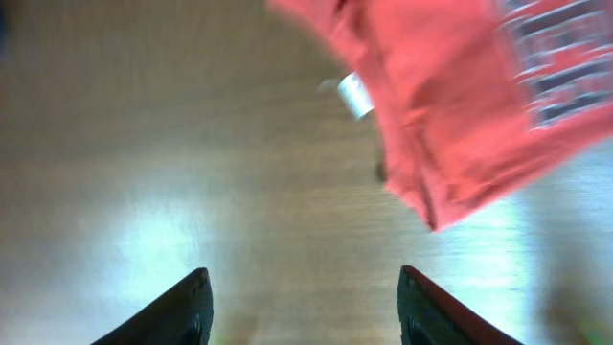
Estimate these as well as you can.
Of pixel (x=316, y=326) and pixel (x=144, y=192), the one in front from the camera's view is pixel (x=144, y=192).
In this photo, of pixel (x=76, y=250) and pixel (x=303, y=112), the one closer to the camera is pixel (x=303, y=112).
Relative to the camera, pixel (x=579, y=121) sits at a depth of 0.200 meters.
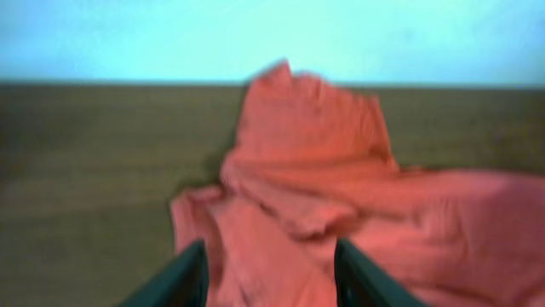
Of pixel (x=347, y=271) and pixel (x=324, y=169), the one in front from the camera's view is pixel (x=347, y=271).
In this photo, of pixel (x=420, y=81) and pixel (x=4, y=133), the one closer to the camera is pixel (x=4, y=133).
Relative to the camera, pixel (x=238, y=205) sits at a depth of 0.283 meters.
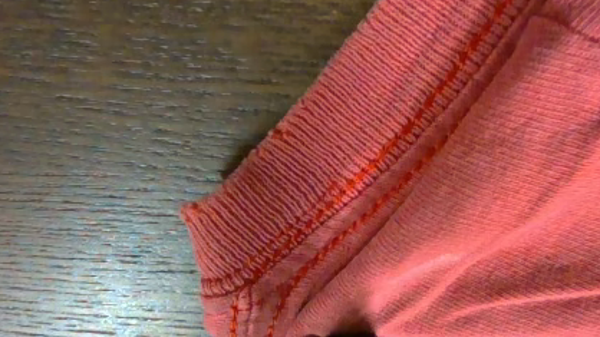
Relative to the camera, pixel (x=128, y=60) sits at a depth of 0.085 meters.
